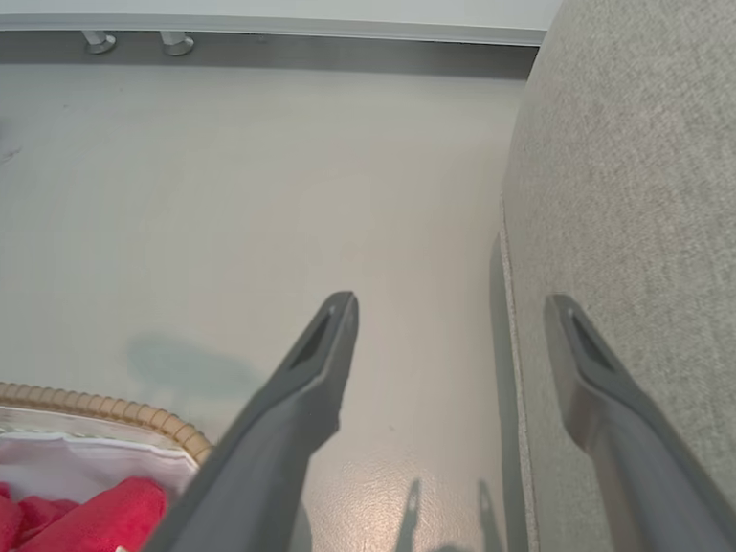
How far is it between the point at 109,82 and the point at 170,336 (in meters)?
0.372

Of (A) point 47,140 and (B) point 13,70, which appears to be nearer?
(A) point 47,140

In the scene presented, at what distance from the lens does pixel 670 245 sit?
0.126m

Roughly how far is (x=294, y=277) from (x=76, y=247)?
0.220 meters

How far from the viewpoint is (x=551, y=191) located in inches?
8.32

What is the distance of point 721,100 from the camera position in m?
0.121

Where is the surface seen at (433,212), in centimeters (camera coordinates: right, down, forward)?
(6.7, -6.5, 48.3)

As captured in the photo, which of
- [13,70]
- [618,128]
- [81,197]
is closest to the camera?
[618,128]

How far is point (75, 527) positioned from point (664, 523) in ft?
0.985

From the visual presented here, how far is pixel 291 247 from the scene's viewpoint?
47.6 centimetres

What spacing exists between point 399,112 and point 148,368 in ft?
1.236

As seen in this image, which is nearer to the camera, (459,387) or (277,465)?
(277,465)

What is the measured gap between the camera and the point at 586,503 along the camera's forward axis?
0.156m

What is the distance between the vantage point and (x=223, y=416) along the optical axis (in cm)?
39.9

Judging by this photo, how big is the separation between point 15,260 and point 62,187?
9.1cm

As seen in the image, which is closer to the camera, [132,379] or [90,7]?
[132,379]

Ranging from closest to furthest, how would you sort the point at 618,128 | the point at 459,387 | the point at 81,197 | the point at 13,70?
the point at 618,128, the point at 459,387, the point at 81,197, the point at 13,70

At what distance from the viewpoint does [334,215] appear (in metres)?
0.491

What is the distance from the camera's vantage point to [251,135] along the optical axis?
0.555m

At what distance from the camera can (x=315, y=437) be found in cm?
8.5

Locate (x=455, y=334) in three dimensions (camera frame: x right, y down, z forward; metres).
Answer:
(0.078, 0.053, 0.416)

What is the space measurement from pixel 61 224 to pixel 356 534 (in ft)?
1.362

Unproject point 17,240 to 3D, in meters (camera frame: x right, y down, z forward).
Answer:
(-0.344, -0.035, 0.504)
